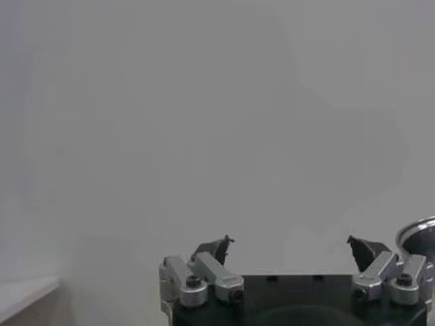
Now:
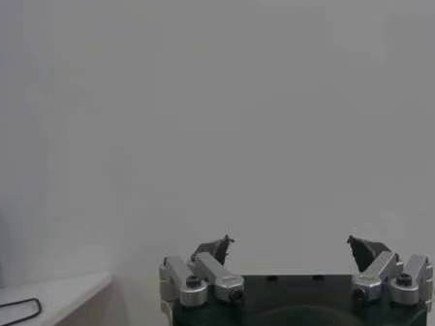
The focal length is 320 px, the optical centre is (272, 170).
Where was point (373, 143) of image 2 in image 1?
[334, 146]
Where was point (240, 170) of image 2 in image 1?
[199, 170]
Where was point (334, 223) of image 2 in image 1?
[294, 226]
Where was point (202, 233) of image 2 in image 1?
[158, 234]
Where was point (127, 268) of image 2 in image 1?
[76, 271]
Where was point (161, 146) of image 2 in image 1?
[116, 142]
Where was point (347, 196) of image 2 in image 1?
[307, 199]
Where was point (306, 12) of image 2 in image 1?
[270, 12]
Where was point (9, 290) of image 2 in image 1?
out of view
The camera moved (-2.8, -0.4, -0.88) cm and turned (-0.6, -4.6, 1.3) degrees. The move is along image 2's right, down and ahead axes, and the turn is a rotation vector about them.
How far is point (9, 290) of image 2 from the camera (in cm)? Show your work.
Match in image 1: out of view, so can't triangulate
Depth by eye ≈ 66.9 cm
